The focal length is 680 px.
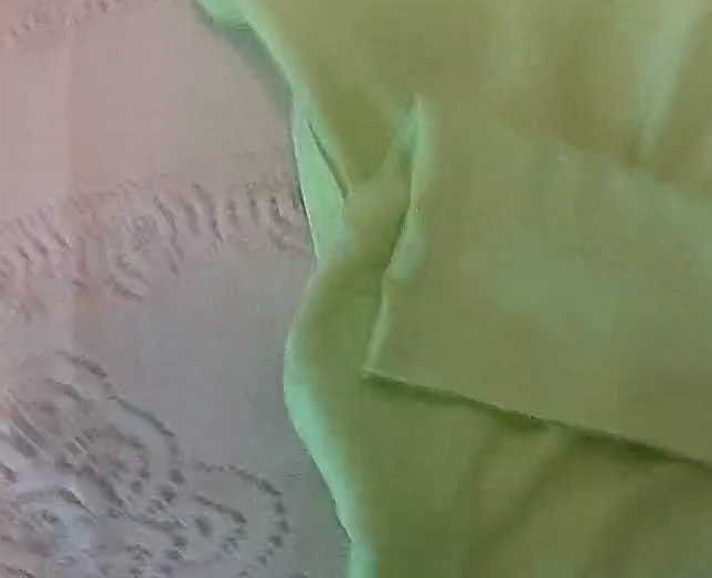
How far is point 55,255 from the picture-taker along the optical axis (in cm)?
19.4

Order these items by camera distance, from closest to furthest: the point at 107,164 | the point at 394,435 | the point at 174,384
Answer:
the point at 394,435 < the point at 174,384 < the point at 107,164

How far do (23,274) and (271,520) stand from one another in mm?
109

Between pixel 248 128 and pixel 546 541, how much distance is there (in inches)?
5.92

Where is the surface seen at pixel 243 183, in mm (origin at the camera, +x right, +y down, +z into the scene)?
(-33, -32, 201)

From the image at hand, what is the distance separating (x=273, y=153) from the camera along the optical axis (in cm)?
20.6

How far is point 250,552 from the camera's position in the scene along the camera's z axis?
0.151 metres

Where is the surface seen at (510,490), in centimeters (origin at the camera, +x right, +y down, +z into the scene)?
(3.3, 4.2, 13.8)

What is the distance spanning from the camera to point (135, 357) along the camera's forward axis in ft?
0.578

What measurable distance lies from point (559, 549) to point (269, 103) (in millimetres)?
160

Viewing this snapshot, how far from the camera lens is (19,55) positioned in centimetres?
24.2

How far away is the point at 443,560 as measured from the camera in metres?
0.131

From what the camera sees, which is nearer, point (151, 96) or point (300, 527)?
point (300, 527)

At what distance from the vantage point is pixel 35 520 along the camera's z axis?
156mm

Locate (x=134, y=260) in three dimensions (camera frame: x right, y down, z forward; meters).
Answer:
(-0.064, -0.010, 0.191)

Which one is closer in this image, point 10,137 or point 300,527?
point 300,527

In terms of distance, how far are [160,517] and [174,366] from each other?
40 mm

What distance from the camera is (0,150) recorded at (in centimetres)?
21.8

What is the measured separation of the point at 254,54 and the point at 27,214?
92 mm

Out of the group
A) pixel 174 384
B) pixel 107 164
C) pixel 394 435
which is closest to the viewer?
pixel 394 435

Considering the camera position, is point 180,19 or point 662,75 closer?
point 662,75

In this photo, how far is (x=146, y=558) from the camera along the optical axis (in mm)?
151

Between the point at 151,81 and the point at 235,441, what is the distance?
136mm
